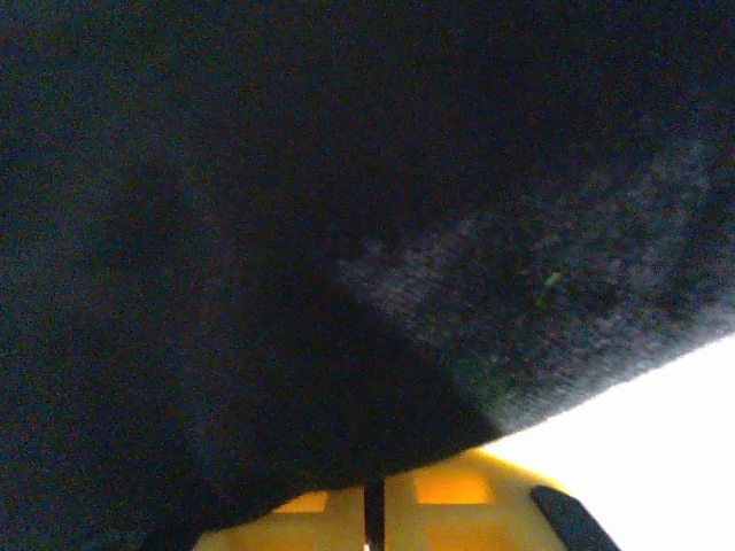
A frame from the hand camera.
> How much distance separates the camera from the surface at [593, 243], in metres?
0.070 m from the camera.
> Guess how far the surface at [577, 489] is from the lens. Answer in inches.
Its depth is about 4.2 in.
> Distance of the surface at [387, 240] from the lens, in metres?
Estimated at 0.069 m.
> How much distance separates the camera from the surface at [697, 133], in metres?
Around 0.067 m.
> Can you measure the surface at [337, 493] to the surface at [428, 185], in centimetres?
roughly 4.6 cm
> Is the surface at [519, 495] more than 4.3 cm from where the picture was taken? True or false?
True
